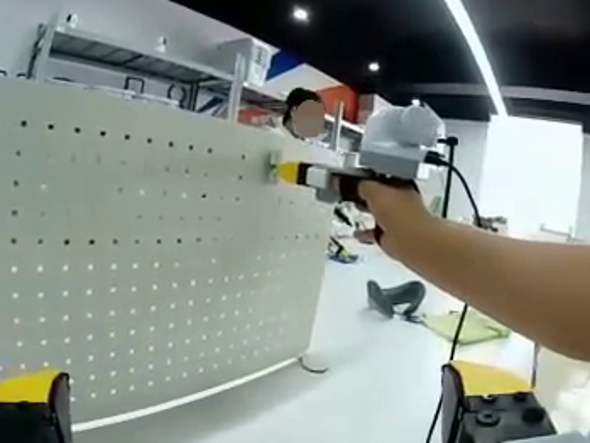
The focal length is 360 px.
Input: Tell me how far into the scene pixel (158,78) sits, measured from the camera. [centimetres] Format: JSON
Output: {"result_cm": 274.0}
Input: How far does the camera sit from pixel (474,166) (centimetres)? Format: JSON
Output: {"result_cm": 530.0}
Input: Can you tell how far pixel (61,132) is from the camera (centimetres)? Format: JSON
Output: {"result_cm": 25.5}
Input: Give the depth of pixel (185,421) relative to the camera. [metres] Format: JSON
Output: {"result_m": 0.384}
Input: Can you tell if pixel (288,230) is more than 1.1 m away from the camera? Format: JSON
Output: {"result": false}
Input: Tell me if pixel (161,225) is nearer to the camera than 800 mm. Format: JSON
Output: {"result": true}
